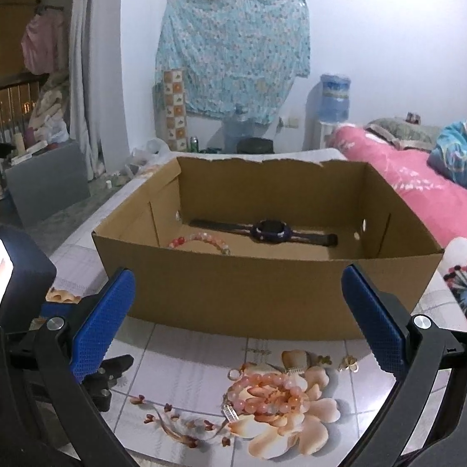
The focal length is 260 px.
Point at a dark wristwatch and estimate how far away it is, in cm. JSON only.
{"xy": [270, 233], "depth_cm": 36.8}
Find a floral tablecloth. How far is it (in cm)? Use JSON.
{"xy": [191, 346], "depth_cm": 22.2}
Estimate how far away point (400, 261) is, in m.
0.16
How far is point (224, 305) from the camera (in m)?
0.21
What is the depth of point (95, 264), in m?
0.33
